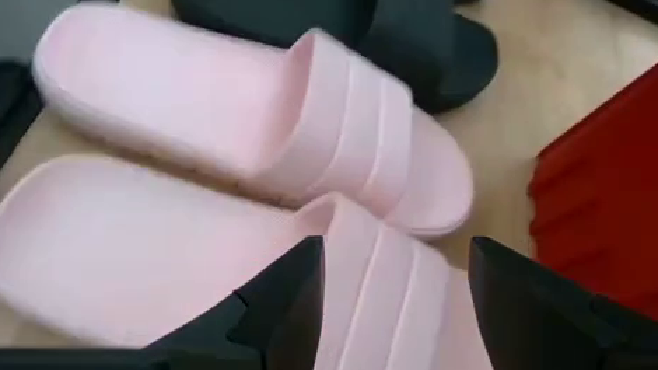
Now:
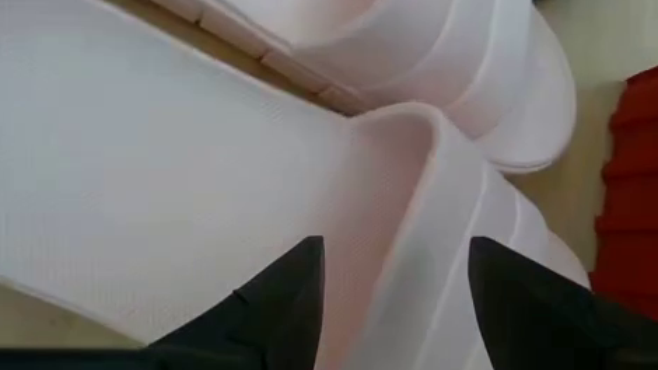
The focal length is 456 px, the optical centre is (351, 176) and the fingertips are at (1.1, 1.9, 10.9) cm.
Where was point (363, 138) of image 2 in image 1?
[306, 225]
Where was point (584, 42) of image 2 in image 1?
[491, 136]
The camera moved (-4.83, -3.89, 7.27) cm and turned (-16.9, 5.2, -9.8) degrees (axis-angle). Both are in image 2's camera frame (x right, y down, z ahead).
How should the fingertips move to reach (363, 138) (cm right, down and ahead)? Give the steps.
Same point in image 1: (306, 225)
Lens distortion: small
Without the rotation = (306, 225) rotated by (16.9, -5.2, 9.8) degrees = (266, 77)
Parallax in x = 266 - 363 = -97 px
Pixels from centre = 266 - 351 = -85 px
Depth = (focal length × move right - pixels from centre × move ahead) / parallax = (456 × (-4.83) - (-85) × 7.27) / (-97) = (-2202.48 - (-617.95)) / (-97) = -1584.53 / (-97) = 16.3 cm
Right of the camera = (x - centre x) × depth / focal length = (363 - 351) × 16.3 / 456 = 0.4 cm
Down from the camera = (y - centre y) × depth / focal length = (138 - 176) × 16.3 / 456 = -1.4 cm
From the fingertips = (right, down, depth) - fingertips = (0.4, -1.4, 16.3) - (1.1, 1.9, 10.9) = (-0.7, -3.3, 5.4) cm
Would closing now pinch that exact spot? no
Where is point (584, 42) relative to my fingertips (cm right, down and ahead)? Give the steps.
Same point in image 1: (491, 136)
Lens distortion: small
Without the rotation = (491, 136) rotated by (16.9, -5.2, 9.8) degrees = (471, 19)
Parallax in x = 471 - 584 = -113 px
Pixels from centre = 471 - 351 = 120 px
Depth = (focal length × move right - pixels from centre × move ahead) / parallax = (456 × (-4.83) - 120 × 7.27) / (-113) = (-2202.48 - 872.4) / (-113) = -3074.88 / (-113) = 27.2 cm
Right of the camera = (x - centre x) × depth / focal length = (584 - 351) × 27.2 / 456 = 13.9 cm
Down from the camera = (y - centre y) × depth / focal length = (42 - 176) × 27.2 / 456 = -8.0 cm
From the fingertips = (right, down, depth) - fingertips = (13.9, -8.0, 27.2) - (1.1, 1.9, 10.9) = (12.8, -9.9, 16.3) cm
Would closing now pinch that exact spot? no
